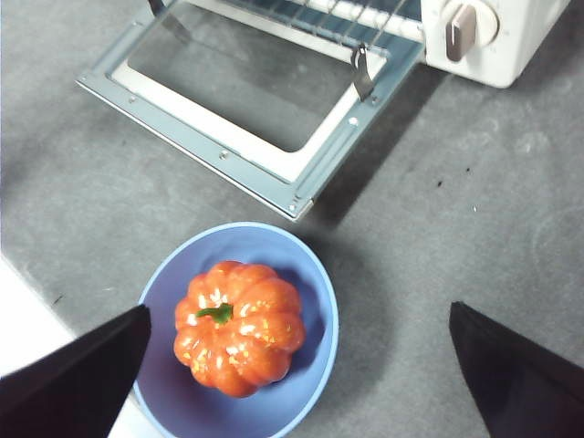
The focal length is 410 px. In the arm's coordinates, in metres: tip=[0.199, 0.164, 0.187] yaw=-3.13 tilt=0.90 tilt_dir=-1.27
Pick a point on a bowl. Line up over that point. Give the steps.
Bowl: pixel (310, 300)
Going straight down, the gripper lands at: (386, 378)
Gap right in the picture: about -0.045 m
Gap up in the picture: about 0.050 m
Picture right, in the arm's axes = (cos(yaw), sin(yaw)) = (cos(-3.13), sin(-3.13)) = (-1.000, -0.012)
Picture up, in the arm's axes = (-sin(yaw), cos(yaw)) = (0.012, -1.000)
Move = gap right * picture right + gap up * picture up = -0.045 * (-1.000, -0.012) + 0.050 * (0.012, -1.000) = (0.046, -0.049) m
Target = tip + move = (0.199, 0.164) + (0.046, -0.049) = (0.245, 0.115) m
Distance to move = sqrt(0.046^2 + (-0.049)^2) = 0.067 m
Lined up before the move (within 0.02 m)? 0.067 >= 0.02, so no
